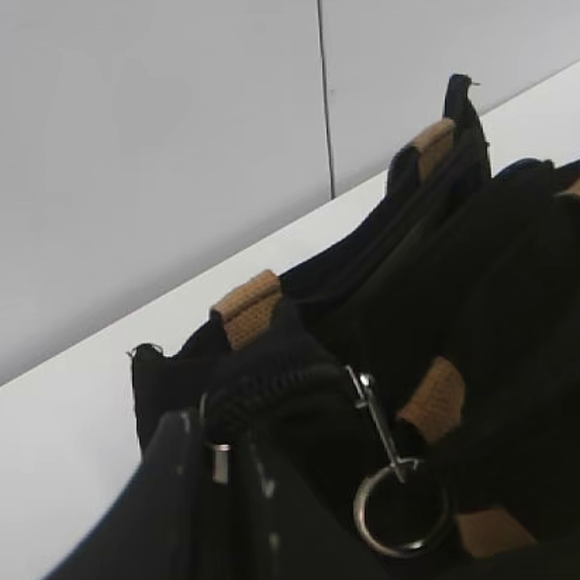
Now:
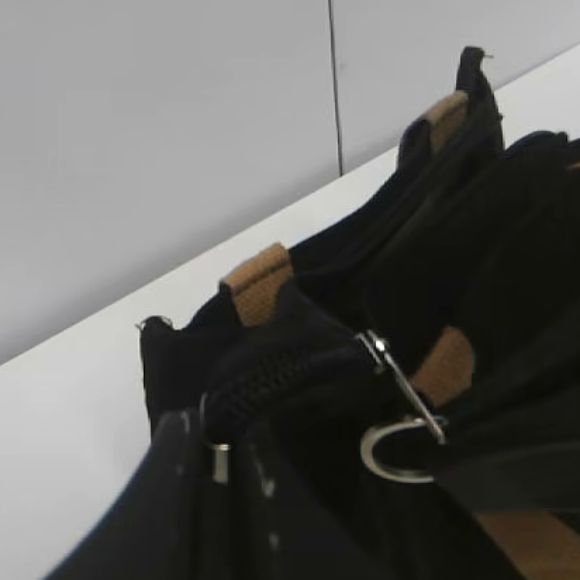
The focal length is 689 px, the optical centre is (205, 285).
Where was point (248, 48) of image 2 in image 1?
[239, 74]
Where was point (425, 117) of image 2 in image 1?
[414, 144]
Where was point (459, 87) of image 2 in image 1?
[446, 115]
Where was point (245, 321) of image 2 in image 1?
[236, 347]
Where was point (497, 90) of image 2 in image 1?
[486, 114]
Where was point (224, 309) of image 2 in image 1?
[215, 336]
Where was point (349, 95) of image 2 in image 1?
[340, 119]
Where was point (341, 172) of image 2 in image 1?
[333, 194]
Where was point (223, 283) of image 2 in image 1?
[214, 310]
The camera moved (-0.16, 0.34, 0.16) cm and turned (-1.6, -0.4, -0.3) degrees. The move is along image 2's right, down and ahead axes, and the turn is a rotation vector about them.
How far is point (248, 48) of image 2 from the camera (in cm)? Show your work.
Same point in image 1: (239, 74)
Lens distortion: small
Corrected for the turn = (239, 74) rotated by (1.6, 0.4, 0.3) degrees = (245, 53)
Parallax in y = 53 - 48 = 5 px, too small to triangulate
Estimated depth ≈ 60.4 cm
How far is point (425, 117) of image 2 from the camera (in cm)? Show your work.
Same point in image 1: (414, 144)
Lens distortion: small
Corrected for the turn = (414, 144) rotated by (1.6, 0.4, 0.3) degrees = (421, 125)
Parallax in y = 125 - 117 = 8 px, too small to triangulate
Estimated depth ≈ 32.6 cm
